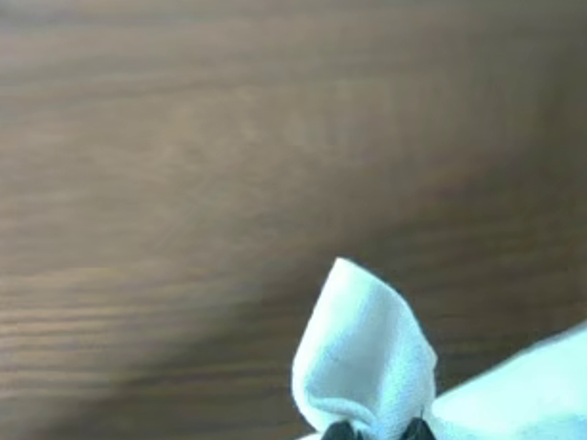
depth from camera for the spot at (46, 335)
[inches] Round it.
11
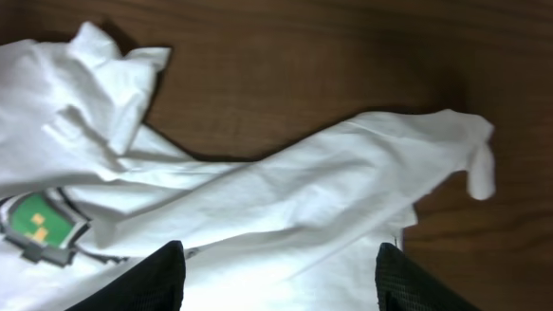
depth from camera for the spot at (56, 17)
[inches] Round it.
13
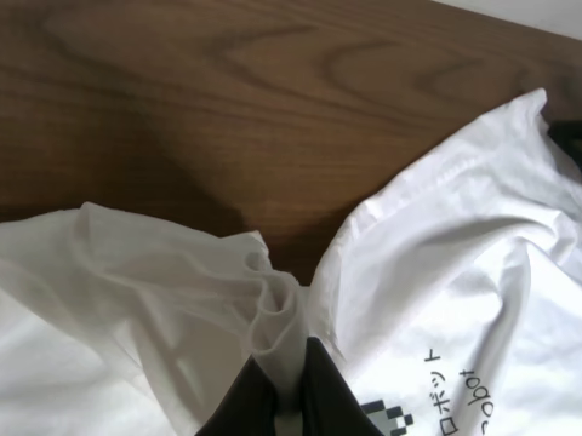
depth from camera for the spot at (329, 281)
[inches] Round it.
10
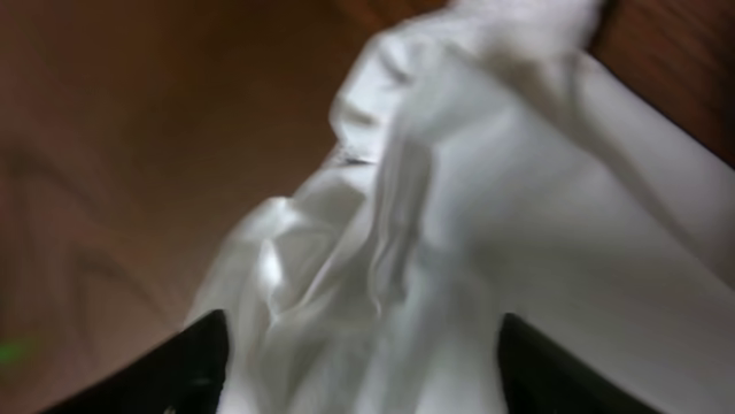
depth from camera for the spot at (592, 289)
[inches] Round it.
6
